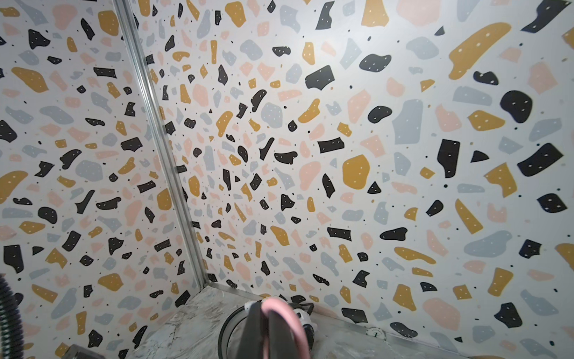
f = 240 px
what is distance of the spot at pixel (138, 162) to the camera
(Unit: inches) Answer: About 26.8 inches from the camera.
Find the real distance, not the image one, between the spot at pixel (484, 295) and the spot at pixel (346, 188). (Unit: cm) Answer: Around 28.0 centimetres.
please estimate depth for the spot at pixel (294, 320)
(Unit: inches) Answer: Depth: 3.3 inches.
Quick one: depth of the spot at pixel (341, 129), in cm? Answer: 47.7 centimetres from the camera.
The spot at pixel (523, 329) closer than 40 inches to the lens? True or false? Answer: true
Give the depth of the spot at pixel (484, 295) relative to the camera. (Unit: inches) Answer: It's about 17.0 inches away.
